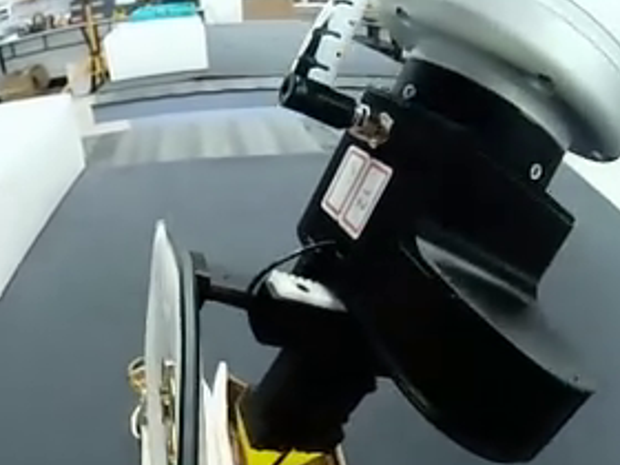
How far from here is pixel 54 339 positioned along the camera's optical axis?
41.5 centimetres

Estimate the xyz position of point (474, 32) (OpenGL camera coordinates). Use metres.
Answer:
(0.051, 0.060, -0.124)

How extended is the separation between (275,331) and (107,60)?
1536 mm

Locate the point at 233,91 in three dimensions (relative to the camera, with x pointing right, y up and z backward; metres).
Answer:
(-0.188, 0.384, -1.222)

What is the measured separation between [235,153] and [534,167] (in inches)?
28.80

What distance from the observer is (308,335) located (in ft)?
0.512

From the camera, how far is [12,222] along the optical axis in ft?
1.650

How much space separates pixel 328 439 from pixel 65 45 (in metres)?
5.111

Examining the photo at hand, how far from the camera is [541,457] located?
34.3 cm

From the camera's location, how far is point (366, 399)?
38.5cm

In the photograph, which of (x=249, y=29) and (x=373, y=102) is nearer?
(x=373, y=102)

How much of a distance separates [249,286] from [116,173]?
68.7 centimetres

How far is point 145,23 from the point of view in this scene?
5.297ft

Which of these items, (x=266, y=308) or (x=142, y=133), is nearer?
(x=266, y=308)

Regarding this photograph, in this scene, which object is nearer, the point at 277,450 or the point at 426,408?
the point at 426,408

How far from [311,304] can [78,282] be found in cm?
43.9

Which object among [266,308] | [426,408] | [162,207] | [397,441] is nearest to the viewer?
[426,408]

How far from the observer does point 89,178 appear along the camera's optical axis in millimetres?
743

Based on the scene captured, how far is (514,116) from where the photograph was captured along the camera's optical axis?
0.129m

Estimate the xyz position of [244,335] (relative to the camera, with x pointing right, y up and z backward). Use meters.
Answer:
(-0.062, -0.099, -0.441)

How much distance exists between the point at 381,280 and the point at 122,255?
481 millimetres

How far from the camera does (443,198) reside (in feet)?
0.429

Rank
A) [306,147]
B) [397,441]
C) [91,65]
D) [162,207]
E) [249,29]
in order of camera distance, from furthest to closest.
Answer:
[91,65], [249,29], [306,147], [162,207], [397,441]
